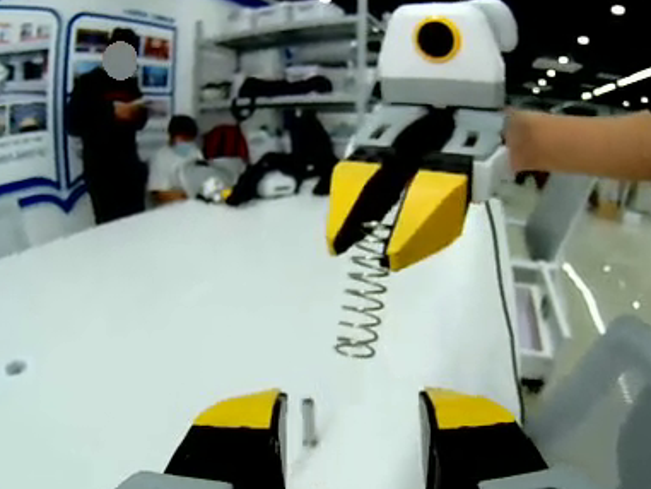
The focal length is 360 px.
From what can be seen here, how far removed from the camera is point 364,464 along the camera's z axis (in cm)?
29.2

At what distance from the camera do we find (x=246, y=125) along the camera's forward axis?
275.7 cm

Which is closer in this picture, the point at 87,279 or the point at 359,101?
the point at 87,279

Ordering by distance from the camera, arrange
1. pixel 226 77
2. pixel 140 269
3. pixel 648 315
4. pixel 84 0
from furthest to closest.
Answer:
pixel 226 77 → pixel 648 315 → pixel 84 0 → pixel 140 269

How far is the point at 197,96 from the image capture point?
2.672 m

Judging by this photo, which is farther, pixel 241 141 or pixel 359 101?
pixel 241 141

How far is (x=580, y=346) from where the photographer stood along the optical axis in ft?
5.513

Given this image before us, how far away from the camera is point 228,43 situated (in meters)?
2.641

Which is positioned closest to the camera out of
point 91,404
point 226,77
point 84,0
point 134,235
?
point 91,404

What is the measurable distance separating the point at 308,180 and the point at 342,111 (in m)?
1.074

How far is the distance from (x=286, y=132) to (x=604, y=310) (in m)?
2.831

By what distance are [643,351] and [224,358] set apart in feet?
1.528

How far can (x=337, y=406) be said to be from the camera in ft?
1.219

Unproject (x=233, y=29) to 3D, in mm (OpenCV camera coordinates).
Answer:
(-799, -1775, 2583)

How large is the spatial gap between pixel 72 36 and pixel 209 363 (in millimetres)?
2298

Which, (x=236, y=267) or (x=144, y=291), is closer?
(x=144, y=291)

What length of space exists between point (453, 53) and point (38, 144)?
2297mm

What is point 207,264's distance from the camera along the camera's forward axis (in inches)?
29.82

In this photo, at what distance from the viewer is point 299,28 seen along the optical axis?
7.569 ft

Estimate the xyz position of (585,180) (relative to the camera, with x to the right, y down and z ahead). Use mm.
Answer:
(800, -188, 898)

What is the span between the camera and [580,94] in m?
4.603

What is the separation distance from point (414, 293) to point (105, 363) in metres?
0.519

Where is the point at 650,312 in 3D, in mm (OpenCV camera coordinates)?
(2392, 557, 1854)
